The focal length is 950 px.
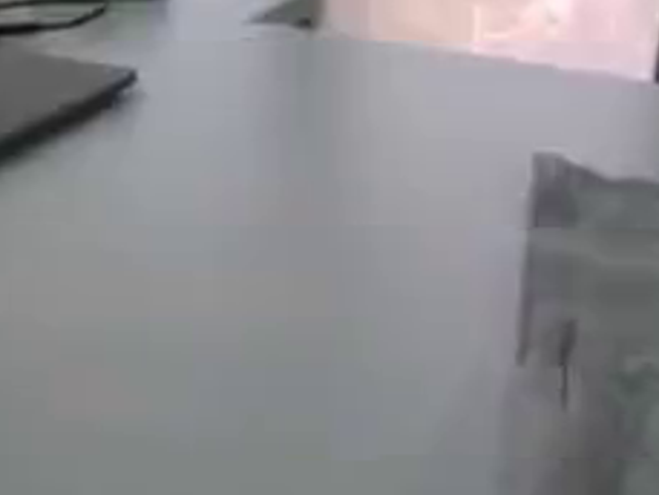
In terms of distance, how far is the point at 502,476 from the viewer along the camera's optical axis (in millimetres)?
257

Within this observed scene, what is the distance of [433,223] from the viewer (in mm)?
415

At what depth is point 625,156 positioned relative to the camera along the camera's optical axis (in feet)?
1.661

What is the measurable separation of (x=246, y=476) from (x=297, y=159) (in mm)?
246

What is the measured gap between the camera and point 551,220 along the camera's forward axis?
41.6 centimetres

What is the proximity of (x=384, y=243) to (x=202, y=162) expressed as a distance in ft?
0.376

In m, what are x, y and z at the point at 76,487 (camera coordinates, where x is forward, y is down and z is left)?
(0.253, 0.062, 0.063)

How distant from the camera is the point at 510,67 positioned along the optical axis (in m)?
0.664

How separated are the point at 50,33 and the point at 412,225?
0.356 m

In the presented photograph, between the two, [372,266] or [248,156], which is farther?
[248,156]

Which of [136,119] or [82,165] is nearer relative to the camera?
[82,165]

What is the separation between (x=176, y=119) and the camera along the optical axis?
0.529 metres

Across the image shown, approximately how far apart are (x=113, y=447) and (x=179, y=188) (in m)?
0.190

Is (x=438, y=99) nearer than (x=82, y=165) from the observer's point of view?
No

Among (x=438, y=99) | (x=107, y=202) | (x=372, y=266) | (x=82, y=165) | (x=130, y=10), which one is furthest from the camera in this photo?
(x=130, y=10)

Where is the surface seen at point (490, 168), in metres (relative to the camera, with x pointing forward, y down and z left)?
(0.479, -0.040, -0.082)

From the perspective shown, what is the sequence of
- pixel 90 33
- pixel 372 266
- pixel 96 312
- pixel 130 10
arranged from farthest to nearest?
pixel 130 10, pixel 90 33, pixel 372 266, pixel 96 312

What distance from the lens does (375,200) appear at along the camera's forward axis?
437 millimetres

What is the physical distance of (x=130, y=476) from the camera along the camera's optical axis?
256 millimetres

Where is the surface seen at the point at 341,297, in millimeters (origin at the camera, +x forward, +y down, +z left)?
(349, 19, -5)

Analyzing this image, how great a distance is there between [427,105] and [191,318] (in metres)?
0.286

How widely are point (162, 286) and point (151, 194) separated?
0.087 m

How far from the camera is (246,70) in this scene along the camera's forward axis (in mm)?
618
